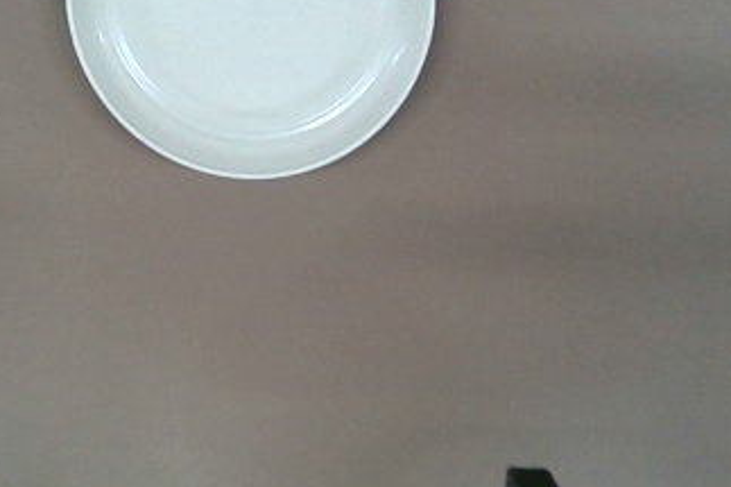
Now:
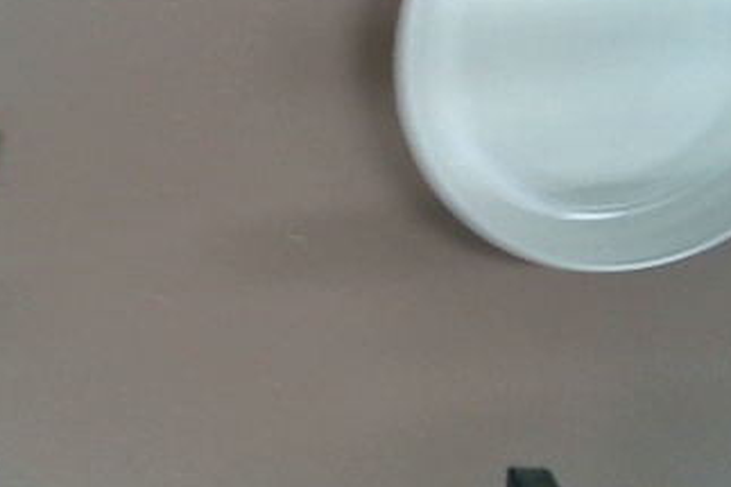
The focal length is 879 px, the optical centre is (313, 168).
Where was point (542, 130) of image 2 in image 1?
[190, 58]
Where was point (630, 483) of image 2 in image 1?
[256, 363]
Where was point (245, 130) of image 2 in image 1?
out of view
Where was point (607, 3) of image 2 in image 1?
out of view
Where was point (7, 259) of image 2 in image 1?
out of view
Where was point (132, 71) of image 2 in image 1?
out of view
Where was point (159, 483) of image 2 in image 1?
out of view
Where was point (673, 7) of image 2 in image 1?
out of view
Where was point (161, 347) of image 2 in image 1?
out of view
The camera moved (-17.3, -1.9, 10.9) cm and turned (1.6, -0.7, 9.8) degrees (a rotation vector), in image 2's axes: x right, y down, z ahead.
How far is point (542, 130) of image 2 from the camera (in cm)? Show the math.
In image 1: (190, 58)
Lens distortion: small
Without the rotation = (190, 58) rotated by (-1.6, 0.7, -9.8) degrees = (186, 104)
Shift in x = 186 - 542 = -356 px
Pixels from centre = 186 - 313 = -127 px
Depth = (focal length * move right - pixels from centre * move ahead) / shift = (879 * (-17.3) - (-127) * 10.9) / (-356) = (-15206.7 - (-1384.3)) / (-356) = -13822.4 / (-356) = 38.8 cm
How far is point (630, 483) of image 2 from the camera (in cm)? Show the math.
In image 1: (256, 363)
Lens distortion: small
Without the rotation = (256, 363) rotated by (-1.6, 0.7, -9.8) degrees = (303, 395)
Shift in x = 303 - 630 = -327 px
Pixels from centre = 303 - 313 = -10 px
Depth = (focal length * move right - pixels from centre * move ahead) / shift = (879 * (-17.3) - (-10) * 10.9) / (-327) = (-15206.7 - (-109)) / (-327) = -15097.7 / (-327) = 46.2 cm
